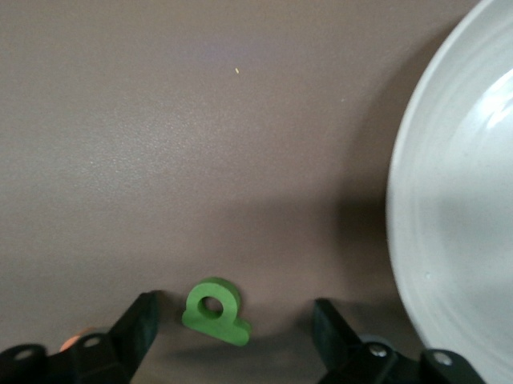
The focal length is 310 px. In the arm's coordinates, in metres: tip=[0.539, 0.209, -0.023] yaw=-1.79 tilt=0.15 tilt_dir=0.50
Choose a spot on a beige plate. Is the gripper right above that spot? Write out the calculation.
Beige plate: pixel (457, 200)
Where the gripper would land: (238, 305)
Gap right in the picture ≈ 0.099 m
Gap up in the picture ≈ 0.056 m
Picture right, in the arm's axes = (cos(yaw), sin(yaw)) = (cos(-1.79), sin(-1.79)) = (-0.217, -0.976)
Picture up, in the arm's axes = (-sin(yaw), cos(yaw)) = (0.976, -0.217)
Move = gap right × picture right + gap up × picture up = 0.099 × (-0.217, -0.976) + 0.056 × (0.976, -0.217) = (0.033, -0.109) m
New position = tip + move = (0.539, 0.209) + (0.033, -0.109) = (0.572, 0.100) m
Length of the move = √(0.033² + (-0.109)²) = 0.114 m
Lined up (within 0.02 m)? 0.114 ≥ 0.02, so no
